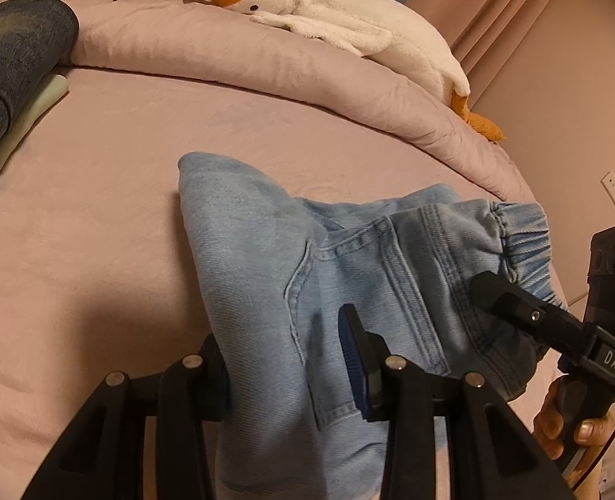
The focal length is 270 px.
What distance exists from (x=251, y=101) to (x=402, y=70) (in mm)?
370

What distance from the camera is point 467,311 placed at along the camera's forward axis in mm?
118

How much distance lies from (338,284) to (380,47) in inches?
18.09

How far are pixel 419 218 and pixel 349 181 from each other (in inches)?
4.82

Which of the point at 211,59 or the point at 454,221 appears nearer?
the point at 454,221

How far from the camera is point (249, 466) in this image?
0.074 meters

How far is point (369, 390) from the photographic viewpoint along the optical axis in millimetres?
70

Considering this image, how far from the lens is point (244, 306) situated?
95 millimetres

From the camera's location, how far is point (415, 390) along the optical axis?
6.4cm

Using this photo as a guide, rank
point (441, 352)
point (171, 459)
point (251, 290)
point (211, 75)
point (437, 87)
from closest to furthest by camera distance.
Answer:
point (171, 459)
point (251, 290)
point (441, 352)
point (211, 75)
point (437, 87)

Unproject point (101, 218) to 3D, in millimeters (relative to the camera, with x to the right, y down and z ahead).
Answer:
(-120, -18, 124)

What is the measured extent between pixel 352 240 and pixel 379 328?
5.1 centimetres

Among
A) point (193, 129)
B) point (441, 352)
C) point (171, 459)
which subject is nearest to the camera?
point (171, 459)

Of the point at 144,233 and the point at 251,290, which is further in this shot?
the point at 144,233

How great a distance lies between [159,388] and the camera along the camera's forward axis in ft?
0.223

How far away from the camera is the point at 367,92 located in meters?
0.305

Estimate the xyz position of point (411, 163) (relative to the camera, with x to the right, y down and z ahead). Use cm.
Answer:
(14.5, -12.0, 34.6)

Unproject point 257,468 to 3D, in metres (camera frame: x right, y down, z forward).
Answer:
(-0.018, 0.080, 0.074)

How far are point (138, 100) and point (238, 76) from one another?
11.1 centimetres

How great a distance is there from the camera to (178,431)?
4.8 cm

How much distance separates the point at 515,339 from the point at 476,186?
1.539 feet

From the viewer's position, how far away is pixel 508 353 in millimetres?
104
